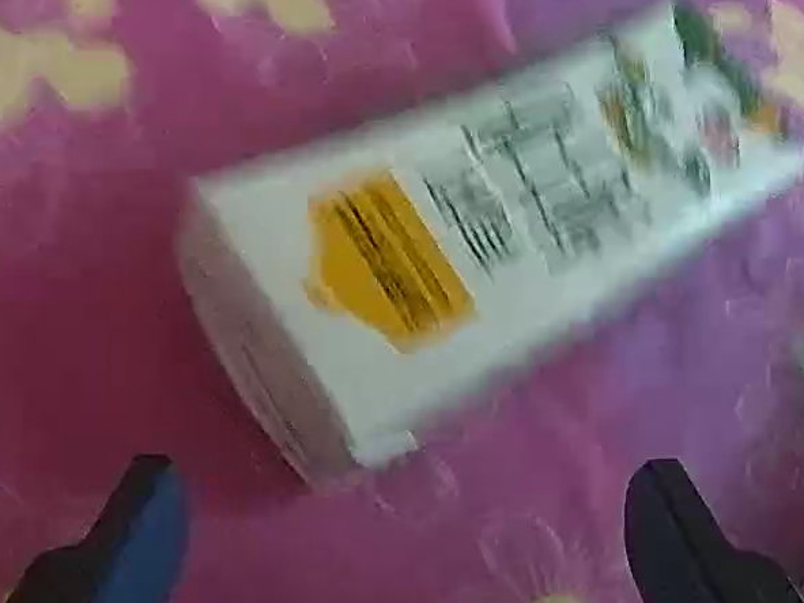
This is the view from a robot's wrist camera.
the white carton width estimate: 46 mm.
